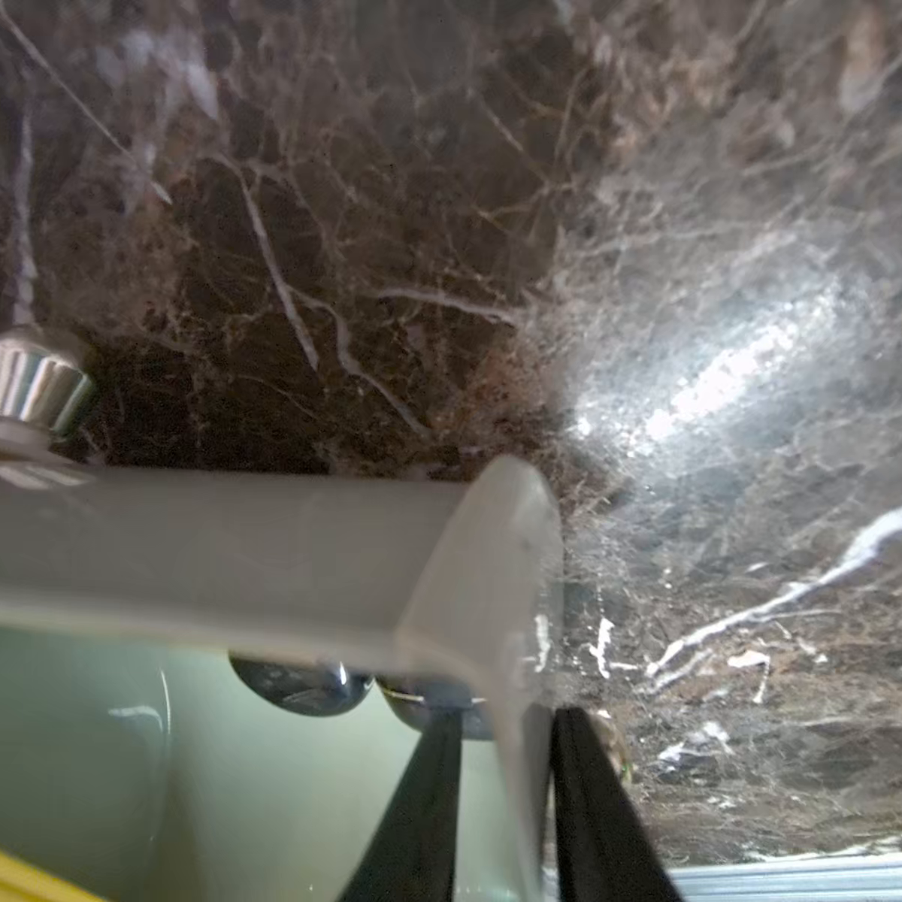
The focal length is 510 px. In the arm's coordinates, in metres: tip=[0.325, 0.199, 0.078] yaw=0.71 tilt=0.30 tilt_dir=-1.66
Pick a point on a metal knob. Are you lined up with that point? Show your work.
Metal knob: pixel (40, 386)
Where the gripper would land: (554, 486)
Offset right in the image ≈ -0.151 m
Offset up in the image ≈ 0.021 m
Image right, in the arm's axes = (cos(yaw), sin(yaw)) = (cos(0.71), sin(0.71)) = (0.758, 0.652)
Image up, in the arm's axes = (-sin(yaw), cos(yaw)) = (-0.652, 0.758)
Move = offset right · image right + offset up · image up = -0.151 · (0.758, 0.652) + 0.021 · (-0.652, 0.758) = (-0.128, -0.083) m
Goal = tip + move = (0.325, 0.199) + (-0.128, -0.083) = (0.197, 0.116) m
Distance to move = √((-0.128)² + (-0.083)²) = 0.153 m
Lined up (within 0.02 m)? 0.153 ≥ 0.02, so no
